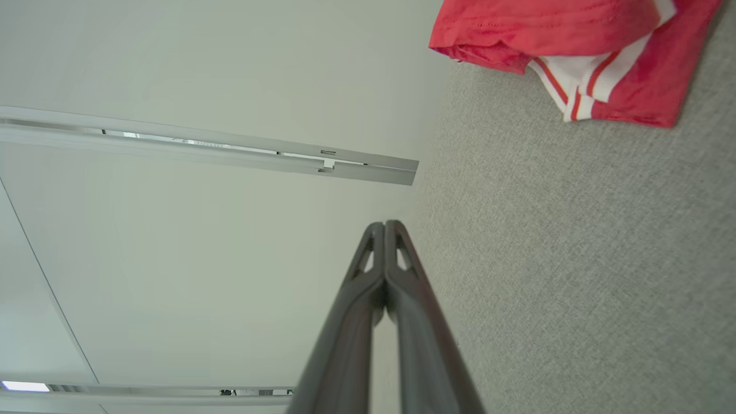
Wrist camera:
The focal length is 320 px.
- closest to cam between point (470, 143) and point (121, 336)?
- Point (470, 143).
- How far back from the lens is point (126, 146), in mm?
- 743 mm.
- How much more distant from the viewpoint is point (262, 334) than point (85, 57), in mm?
- 493 mm.
- Which is nearest the camera out of point (692, 382) and point (299, 358)?
- Point (692, 382).
- Next, the distance between point (692, 382) and point (262, 334). [mm]
- 1195 mm.
